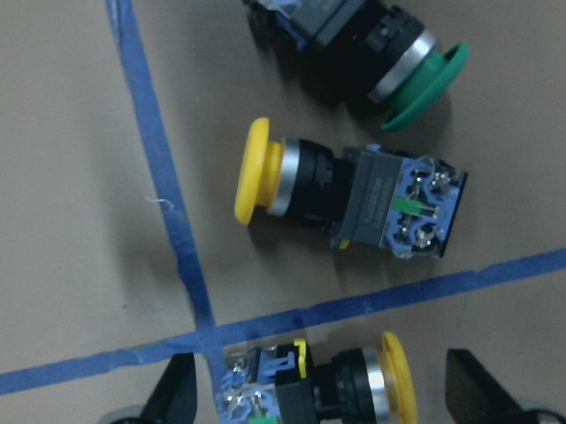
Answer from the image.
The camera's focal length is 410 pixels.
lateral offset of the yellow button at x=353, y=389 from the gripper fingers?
right 0.5 inches
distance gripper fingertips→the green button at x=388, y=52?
around 4.5 inches
